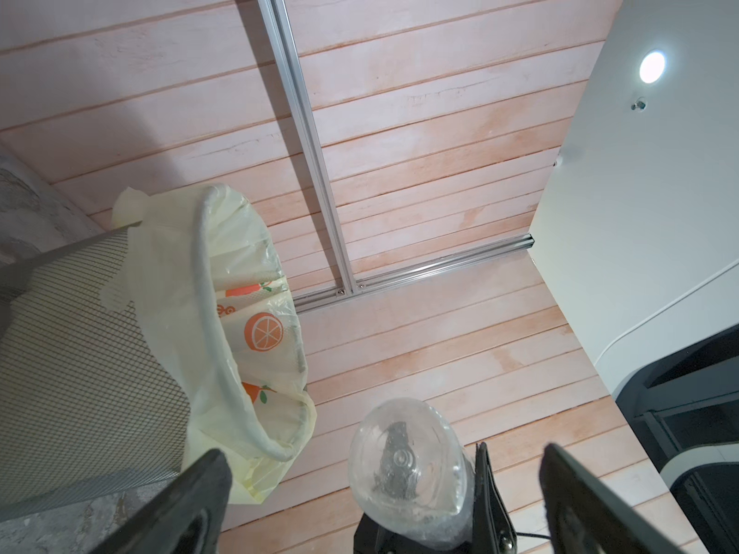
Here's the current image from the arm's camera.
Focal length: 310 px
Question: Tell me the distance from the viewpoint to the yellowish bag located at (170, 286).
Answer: 21.2 centimeters

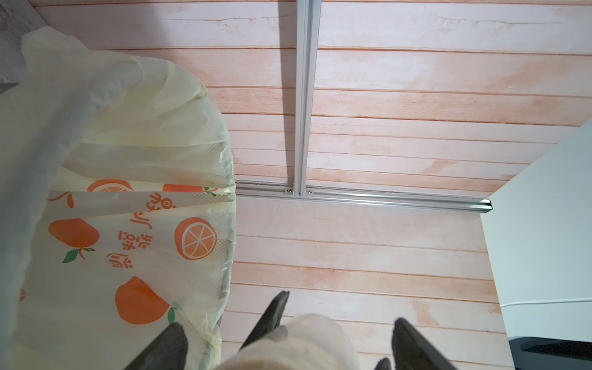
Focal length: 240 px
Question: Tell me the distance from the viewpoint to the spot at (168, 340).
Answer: 7.6 centimeters

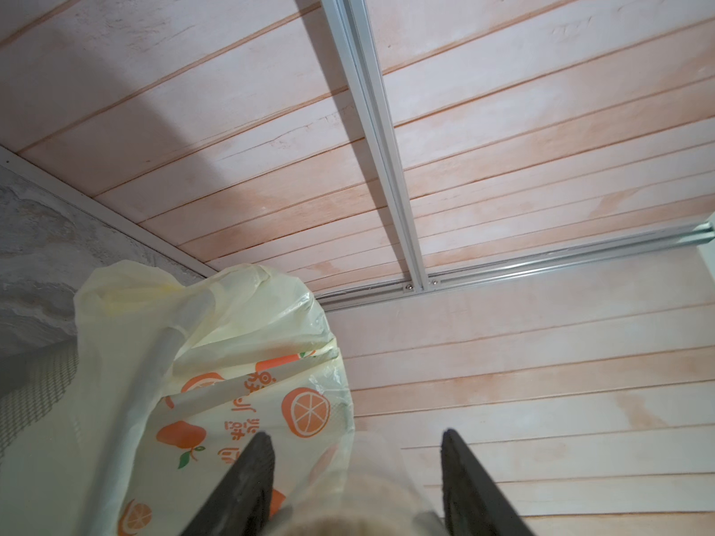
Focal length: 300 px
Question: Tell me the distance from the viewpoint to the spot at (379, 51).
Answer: 29.7 centimeters

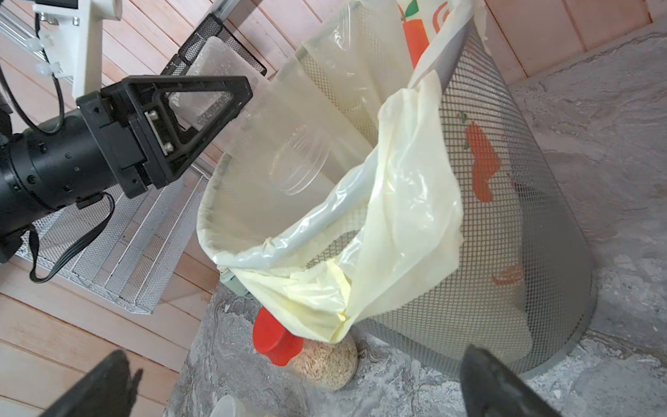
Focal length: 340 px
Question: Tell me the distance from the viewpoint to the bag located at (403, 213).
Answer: 15.2 centimeters

